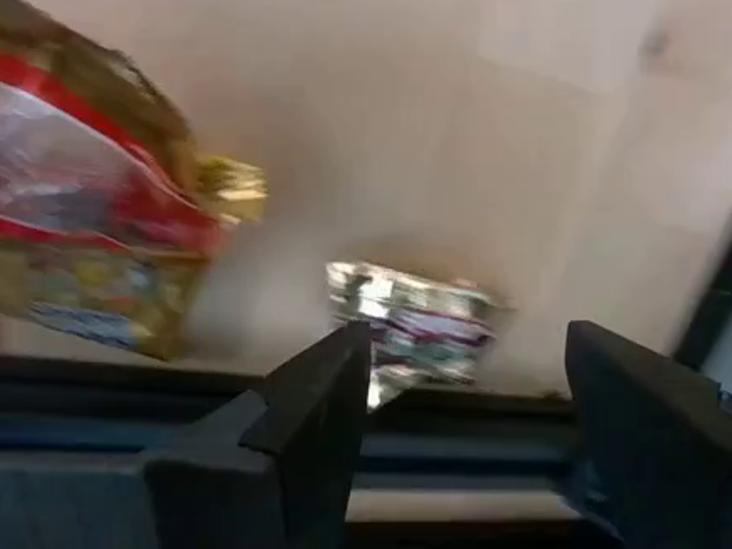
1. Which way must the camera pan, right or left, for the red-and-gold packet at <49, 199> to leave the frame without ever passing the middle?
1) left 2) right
2)
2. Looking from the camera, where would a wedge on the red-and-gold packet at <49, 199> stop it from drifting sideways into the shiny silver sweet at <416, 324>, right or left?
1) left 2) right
2)
